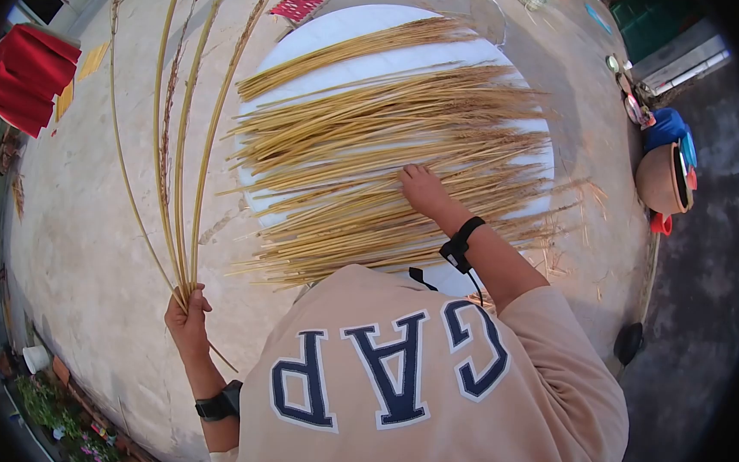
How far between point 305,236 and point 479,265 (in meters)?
0.36

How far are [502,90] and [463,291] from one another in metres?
0.56

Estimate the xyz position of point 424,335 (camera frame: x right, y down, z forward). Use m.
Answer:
(0.050, 0.093, 0.219)

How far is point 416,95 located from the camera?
57.0 cm

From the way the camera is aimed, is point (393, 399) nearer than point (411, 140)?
Yes

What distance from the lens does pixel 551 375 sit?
0.17 metres

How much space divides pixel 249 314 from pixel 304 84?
1.15 metres

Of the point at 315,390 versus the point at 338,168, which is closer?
the point at 315,390

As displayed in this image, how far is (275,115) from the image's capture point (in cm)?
54.9

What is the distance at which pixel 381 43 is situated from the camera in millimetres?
590

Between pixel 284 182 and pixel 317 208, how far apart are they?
0.10 meters

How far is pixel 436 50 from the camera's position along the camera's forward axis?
2.041ft

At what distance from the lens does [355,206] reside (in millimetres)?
579

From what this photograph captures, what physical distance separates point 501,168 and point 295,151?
0.51 meters

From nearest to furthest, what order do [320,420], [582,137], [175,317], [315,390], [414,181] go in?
[320,420]
[315,390]
[175,317]
[414,181]
[582,137]

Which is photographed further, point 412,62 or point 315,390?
point 412,62

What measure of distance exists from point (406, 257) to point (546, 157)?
518mm

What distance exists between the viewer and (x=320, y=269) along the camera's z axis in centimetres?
57.2

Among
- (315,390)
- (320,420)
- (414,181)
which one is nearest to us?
(320,420)

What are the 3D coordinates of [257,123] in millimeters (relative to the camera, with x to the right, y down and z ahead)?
(-259, -250, 540)

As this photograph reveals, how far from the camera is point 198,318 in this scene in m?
0.29

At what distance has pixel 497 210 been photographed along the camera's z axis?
611 millimetres

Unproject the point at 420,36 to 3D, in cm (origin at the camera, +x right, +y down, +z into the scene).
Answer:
(15.5, -55.9, 60.2)
